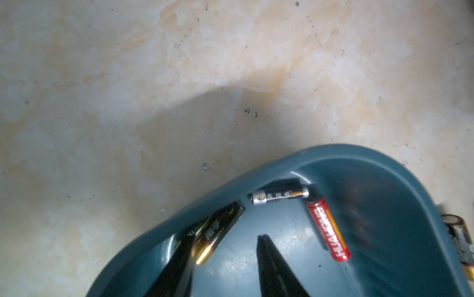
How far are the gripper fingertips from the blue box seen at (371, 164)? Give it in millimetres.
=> 78 mm.
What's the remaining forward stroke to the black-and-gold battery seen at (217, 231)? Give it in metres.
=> 0.017 m.
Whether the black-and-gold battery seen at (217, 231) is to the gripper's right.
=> No.
